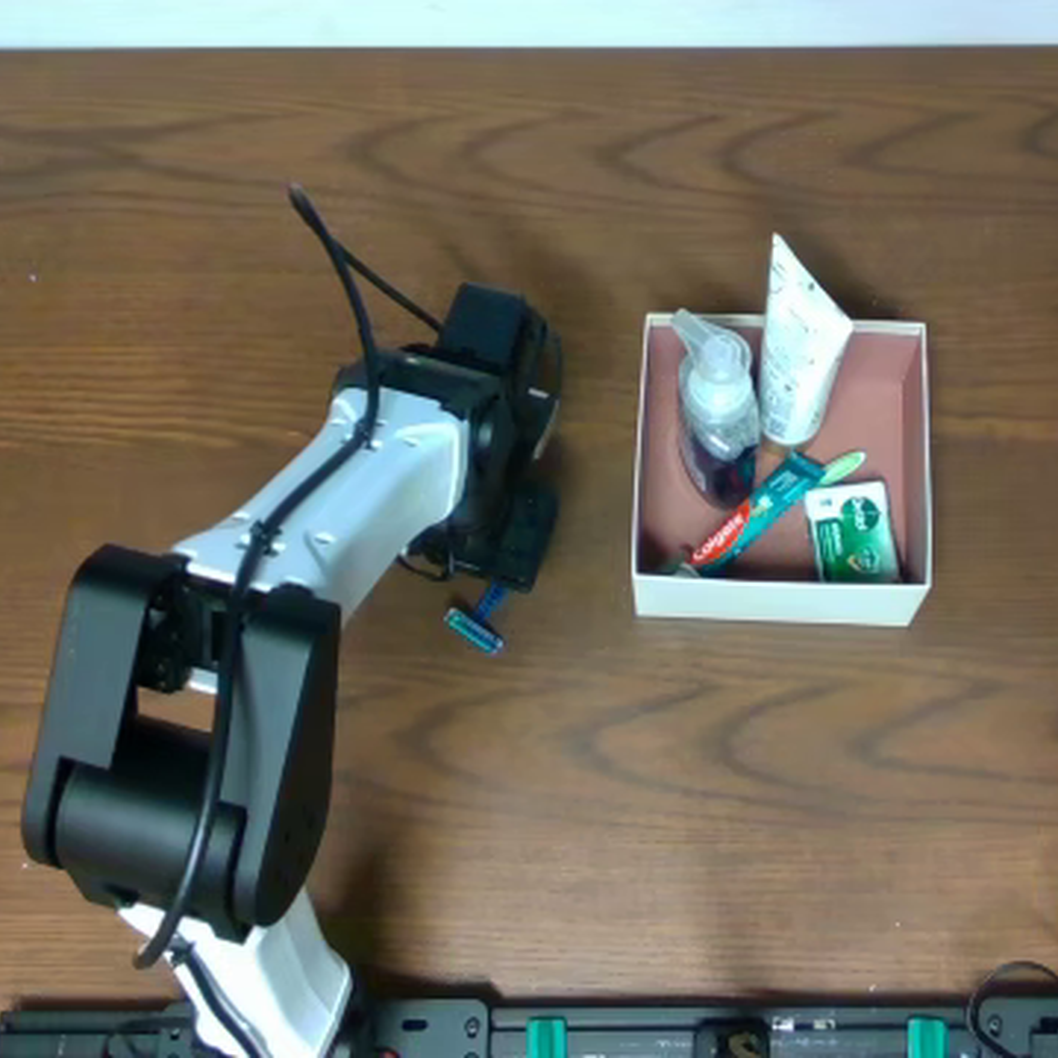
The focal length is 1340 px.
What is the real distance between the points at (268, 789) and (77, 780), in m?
0.07
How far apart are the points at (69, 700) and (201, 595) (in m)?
0.06
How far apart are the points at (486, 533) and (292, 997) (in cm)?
28.3
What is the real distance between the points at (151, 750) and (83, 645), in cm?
4.7
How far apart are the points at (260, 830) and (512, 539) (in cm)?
37.7
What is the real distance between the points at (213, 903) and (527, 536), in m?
0.38
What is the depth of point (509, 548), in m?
0.83
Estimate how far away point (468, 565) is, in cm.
83.0
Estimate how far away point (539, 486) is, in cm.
84.2
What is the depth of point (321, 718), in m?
0.50
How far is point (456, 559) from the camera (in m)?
0.83
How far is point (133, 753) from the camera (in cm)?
48.9
